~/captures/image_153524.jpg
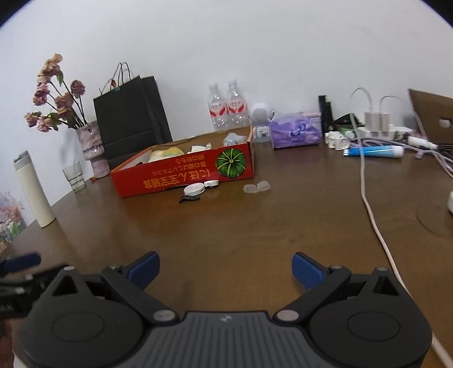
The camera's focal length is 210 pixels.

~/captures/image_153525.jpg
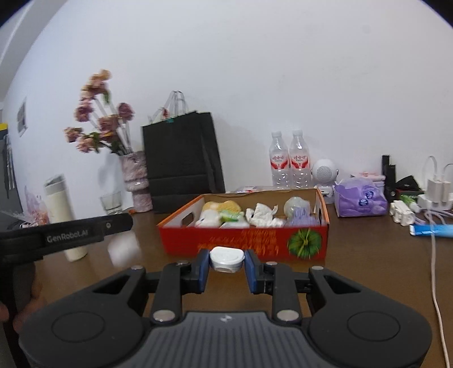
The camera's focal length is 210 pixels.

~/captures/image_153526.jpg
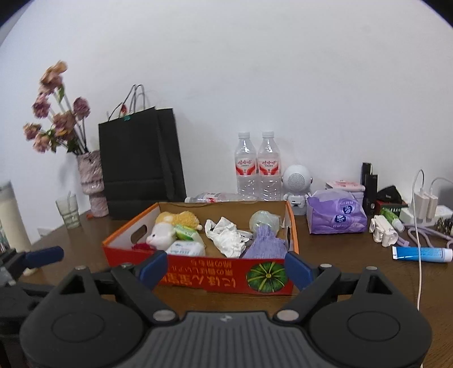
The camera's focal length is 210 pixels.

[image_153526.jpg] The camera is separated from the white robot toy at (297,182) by 21 in.
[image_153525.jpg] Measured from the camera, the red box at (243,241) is 14 in away.
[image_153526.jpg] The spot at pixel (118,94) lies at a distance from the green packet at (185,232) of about 23 in.
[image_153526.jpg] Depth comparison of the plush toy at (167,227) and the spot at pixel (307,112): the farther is the spot at pixel (307,112).
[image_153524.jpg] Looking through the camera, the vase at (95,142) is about 28 in away.
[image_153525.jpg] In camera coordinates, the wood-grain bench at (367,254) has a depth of 12 in.
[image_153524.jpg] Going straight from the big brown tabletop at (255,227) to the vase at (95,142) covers 30 in.
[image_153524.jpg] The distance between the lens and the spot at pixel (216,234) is 11 in.
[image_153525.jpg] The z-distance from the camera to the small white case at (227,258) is 5 in.
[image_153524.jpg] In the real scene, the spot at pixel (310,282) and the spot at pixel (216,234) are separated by 7 in, point to point.
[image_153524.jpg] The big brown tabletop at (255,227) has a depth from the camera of 10 in.
